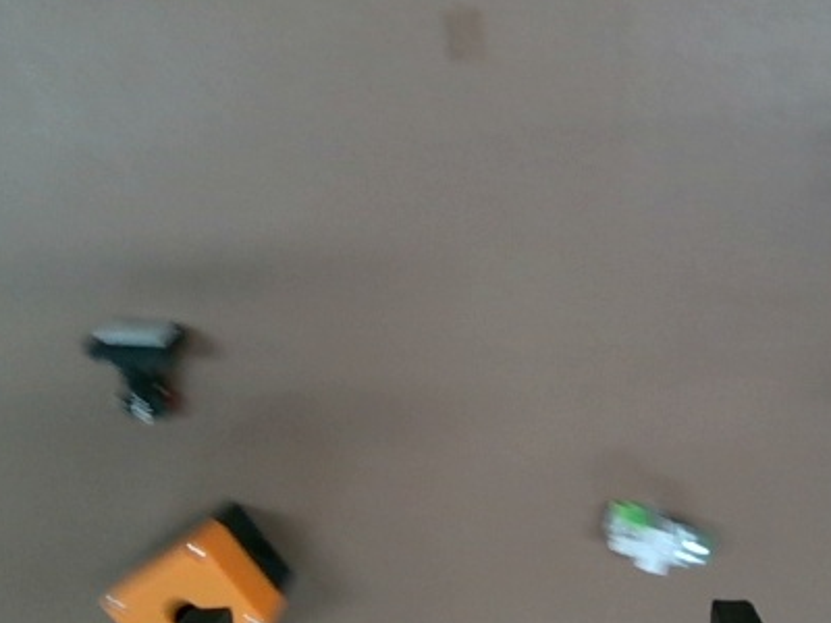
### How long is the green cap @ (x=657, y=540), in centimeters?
~7.4 cm

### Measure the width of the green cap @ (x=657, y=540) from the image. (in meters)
~0.039 m

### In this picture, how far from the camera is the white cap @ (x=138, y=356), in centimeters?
~49.7 cm

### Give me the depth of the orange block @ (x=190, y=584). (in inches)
~19.5 in

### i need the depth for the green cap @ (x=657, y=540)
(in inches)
~20.7 in

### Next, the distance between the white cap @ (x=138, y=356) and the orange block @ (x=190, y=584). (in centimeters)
~14.5 cm

